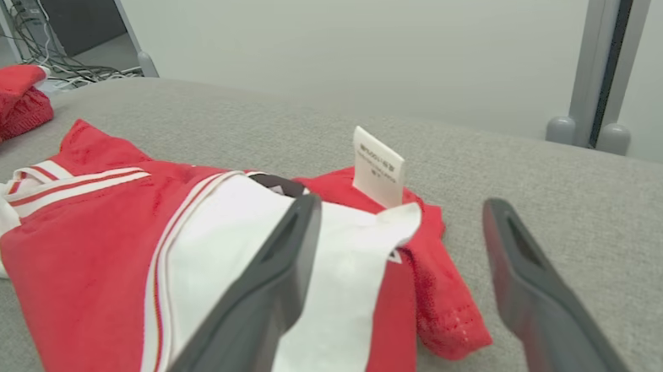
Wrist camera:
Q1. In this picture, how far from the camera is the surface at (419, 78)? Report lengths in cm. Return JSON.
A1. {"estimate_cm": 64.1}

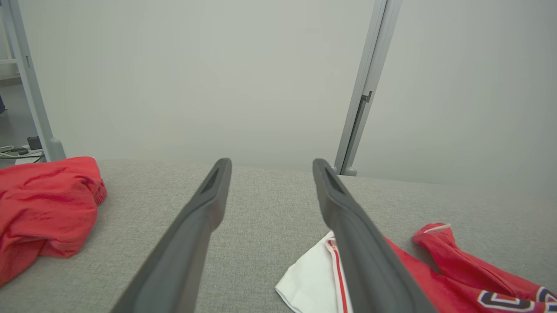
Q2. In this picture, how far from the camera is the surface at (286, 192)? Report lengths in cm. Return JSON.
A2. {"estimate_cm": 35.1}

